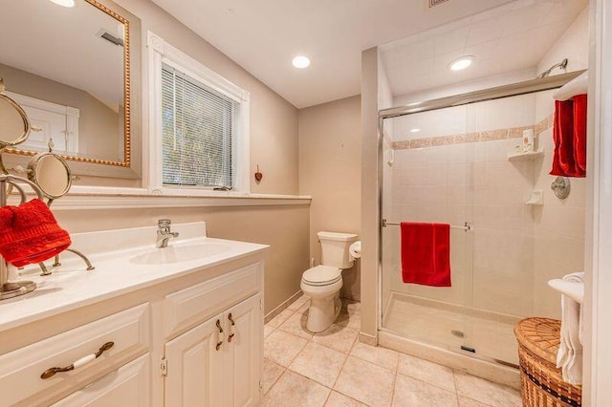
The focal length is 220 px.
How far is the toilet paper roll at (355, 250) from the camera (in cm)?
215.0
